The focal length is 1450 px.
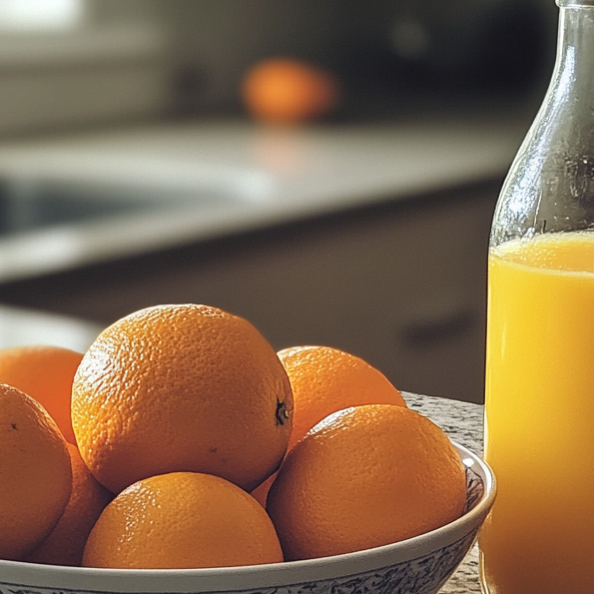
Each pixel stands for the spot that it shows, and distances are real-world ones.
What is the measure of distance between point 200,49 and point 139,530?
3143 millimetres

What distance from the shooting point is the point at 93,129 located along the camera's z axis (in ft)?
10.7

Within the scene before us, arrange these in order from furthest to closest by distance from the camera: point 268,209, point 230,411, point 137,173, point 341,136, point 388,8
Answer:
point 388,8
point 341,136
point 137,173
point 268,209
point 230,411

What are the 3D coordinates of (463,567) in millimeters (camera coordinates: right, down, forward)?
(89, 145, 770)

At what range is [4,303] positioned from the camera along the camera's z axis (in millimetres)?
1838

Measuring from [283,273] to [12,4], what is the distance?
1.39m

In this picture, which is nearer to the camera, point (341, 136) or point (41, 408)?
point (41, 408)

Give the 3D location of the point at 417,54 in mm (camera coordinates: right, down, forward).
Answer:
(332, -666, 4009)

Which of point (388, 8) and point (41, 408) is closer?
point (41, 408)

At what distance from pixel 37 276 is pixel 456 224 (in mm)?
959

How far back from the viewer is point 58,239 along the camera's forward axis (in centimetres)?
202

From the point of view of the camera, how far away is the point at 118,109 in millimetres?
3422

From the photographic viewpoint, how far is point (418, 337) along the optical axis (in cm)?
261

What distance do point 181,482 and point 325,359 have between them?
0.15 m

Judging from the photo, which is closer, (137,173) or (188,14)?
(137,173)

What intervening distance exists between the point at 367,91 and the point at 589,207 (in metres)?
3.43

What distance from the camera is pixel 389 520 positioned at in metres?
0.57

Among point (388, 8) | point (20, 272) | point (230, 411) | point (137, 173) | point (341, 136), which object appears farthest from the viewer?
point (388, 8)

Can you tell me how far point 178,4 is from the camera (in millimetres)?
3524

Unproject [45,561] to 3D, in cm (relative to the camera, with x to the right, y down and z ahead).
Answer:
(-10, 11, 60)

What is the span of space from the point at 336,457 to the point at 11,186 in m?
2.24

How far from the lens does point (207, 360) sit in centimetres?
59

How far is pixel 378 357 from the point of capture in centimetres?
253
